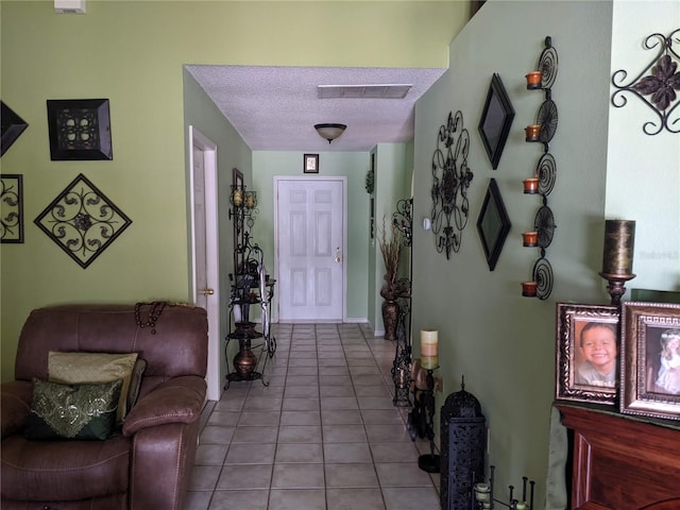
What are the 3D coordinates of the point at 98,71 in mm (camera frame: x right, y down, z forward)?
(-1427, -1082, 2891)

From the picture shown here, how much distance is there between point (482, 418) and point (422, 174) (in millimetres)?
1872

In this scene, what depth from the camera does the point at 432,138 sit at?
10.8ft

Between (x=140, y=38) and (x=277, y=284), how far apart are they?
170 inches

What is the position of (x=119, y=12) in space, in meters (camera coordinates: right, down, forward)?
(-1.29, -1.43, 2.87)

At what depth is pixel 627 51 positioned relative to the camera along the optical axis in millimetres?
1392

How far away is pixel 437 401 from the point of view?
10.8 ft

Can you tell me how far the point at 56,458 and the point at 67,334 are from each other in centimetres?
74

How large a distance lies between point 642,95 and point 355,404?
10.2 feet

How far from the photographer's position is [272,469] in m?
2.89

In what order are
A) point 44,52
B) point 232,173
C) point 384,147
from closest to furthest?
point 44,52 < point 232,173 < point 384,147

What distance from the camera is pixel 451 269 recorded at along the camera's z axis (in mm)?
2902

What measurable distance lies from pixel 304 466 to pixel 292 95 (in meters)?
2.51

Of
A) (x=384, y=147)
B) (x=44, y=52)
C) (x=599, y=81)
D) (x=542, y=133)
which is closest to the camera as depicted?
(x=599, y=81)

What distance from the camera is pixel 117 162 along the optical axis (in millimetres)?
2928

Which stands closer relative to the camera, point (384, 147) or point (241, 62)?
point (241, 62)

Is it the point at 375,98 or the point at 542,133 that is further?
the point at 375,98

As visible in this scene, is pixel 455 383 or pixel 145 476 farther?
pixel 455 383

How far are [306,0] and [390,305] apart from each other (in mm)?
3746

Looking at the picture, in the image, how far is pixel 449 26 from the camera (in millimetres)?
2959

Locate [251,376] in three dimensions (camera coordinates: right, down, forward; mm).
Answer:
(-792, 1086, 4371)

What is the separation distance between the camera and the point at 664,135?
4.48ft

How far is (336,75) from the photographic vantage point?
3102 mm
